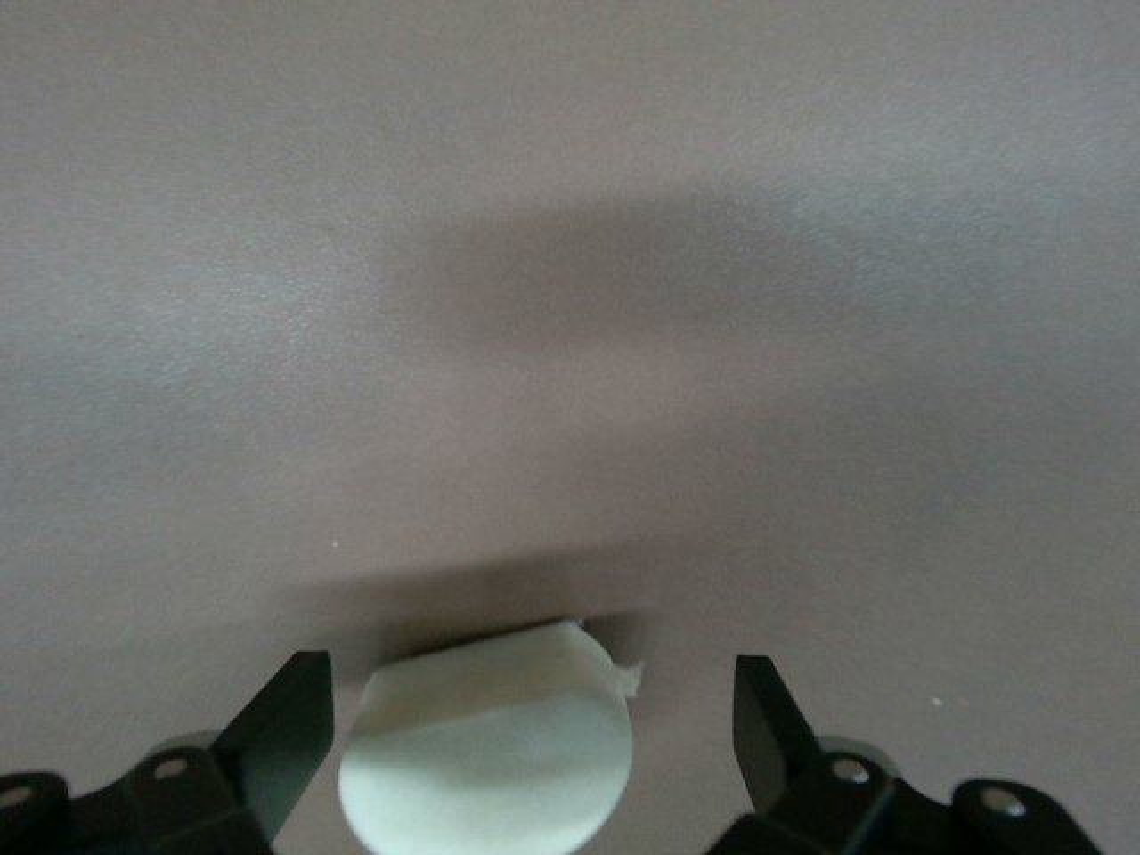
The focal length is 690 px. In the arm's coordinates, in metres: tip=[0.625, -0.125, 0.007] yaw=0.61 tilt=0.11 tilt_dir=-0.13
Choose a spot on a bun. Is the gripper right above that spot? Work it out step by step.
Bun: pixel (490, 757)
Spot straight below the gripper: (532, 696)
Gap right in the image ≈ -0.009 m
Gap up in the image ≈ -0.001 m
Image right, in the arm's axes = (cos(yaw), sin(yaw)) = (cos(0.61), sin(0.61)) = (0.820, 0.573)
Image up, in the arm's axes = (-sin(yaw), cos(yaw)) = (-0.573, 0.820)
Move = gap right * image right + gap up * image up = -0.009 * (0.820, 0.573) + (-0.001) * (-0.573, 0.820) = (-0.007, -0.006) m
New position = tip + move = (0.625, -0.125) + (-0.007, -0.006) = (0.618, -0.131) m
Length of the move = sqrt((-0.007)^2 + (-0.006)^2) = 0.009 m
Lined up (within 0.02 m)? 0.009 < 0.02, so yes
